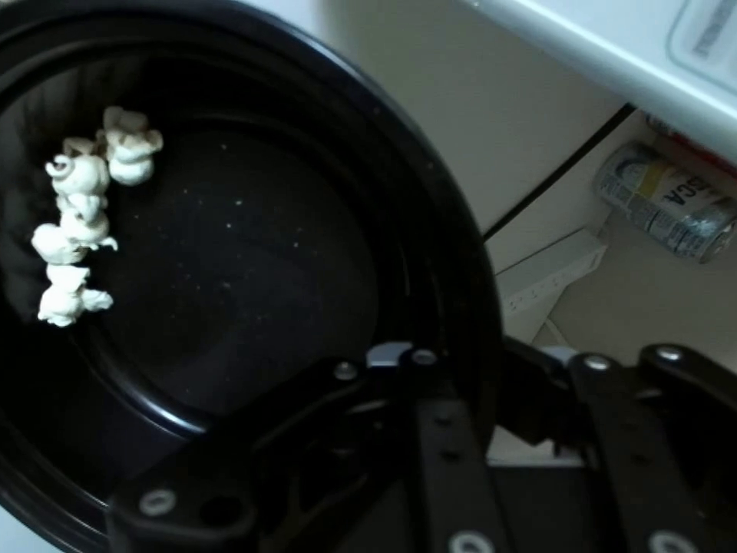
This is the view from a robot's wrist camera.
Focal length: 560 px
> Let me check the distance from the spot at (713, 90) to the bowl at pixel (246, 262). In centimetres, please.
13.3 centimetres
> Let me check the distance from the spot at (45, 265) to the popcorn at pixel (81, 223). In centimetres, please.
2.4 centimetres
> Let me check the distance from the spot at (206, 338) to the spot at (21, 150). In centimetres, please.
8.3 centimetres
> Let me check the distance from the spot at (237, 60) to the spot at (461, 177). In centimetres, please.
35.2 centimetres
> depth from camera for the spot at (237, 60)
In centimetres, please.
13.3 centimetres
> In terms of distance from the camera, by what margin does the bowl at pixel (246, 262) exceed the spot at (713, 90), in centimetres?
5.7 centimetres
